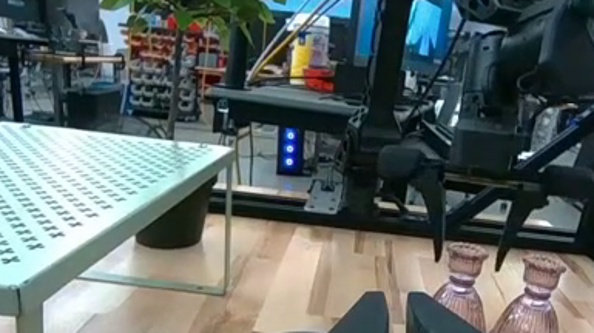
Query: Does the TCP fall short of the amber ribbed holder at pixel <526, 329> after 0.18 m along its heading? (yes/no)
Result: yes
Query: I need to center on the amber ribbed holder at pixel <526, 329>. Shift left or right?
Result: From what I can see, right.
